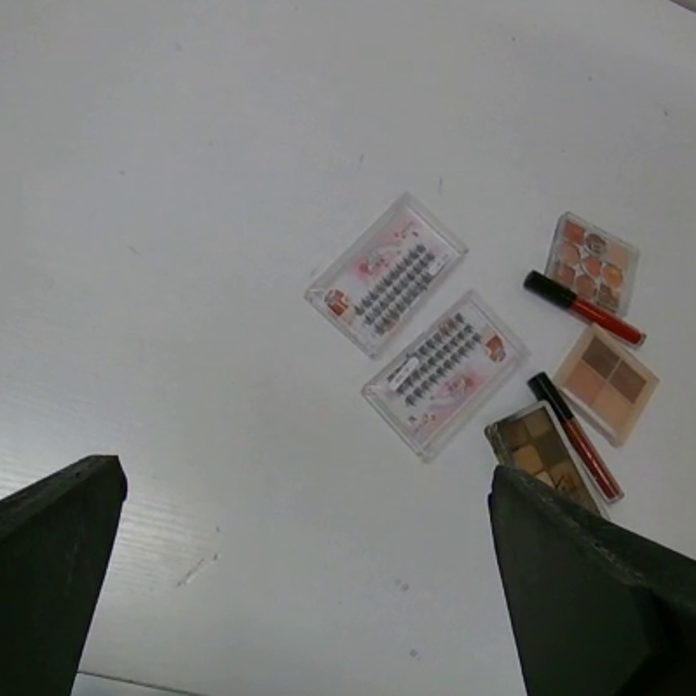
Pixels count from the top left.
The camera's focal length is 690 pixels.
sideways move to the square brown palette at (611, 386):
Right 8.4 in.
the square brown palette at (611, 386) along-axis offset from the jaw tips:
9.9 in.
